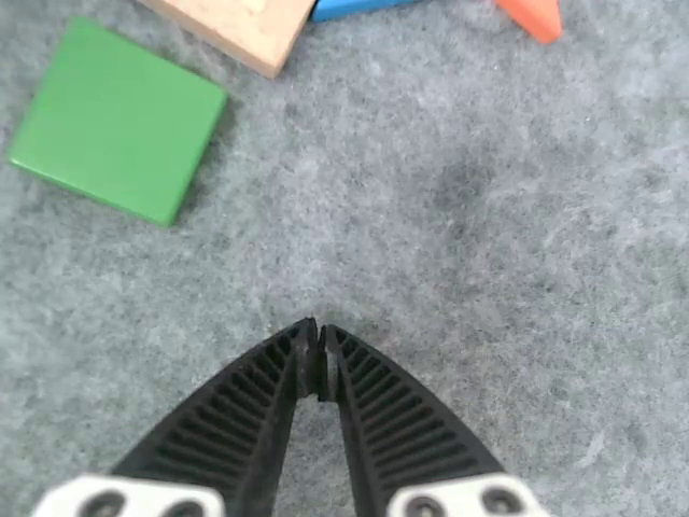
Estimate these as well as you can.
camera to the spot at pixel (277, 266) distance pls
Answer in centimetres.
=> ~12.7 cm
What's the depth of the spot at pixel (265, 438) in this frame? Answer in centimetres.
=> ~8.8 cm
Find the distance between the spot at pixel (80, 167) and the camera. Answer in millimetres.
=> ~105 mm
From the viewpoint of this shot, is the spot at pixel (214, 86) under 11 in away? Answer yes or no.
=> yes
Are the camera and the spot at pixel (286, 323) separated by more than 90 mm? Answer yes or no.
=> yes
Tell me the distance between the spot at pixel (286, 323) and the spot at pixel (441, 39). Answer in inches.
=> ~3.6 in
